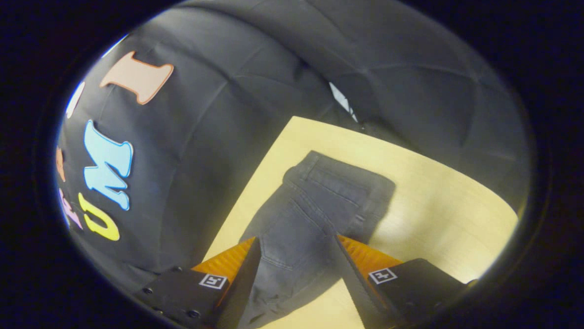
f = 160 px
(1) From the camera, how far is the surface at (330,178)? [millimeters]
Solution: 248mm
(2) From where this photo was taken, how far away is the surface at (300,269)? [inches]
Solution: 7.6in
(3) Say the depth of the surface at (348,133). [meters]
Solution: 0.279m
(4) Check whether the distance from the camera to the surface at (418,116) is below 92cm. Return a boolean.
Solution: true
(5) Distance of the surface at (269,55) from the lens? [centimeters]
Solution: 39.0cm
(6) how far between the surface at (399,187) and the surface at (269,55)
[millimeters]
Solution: 539mm
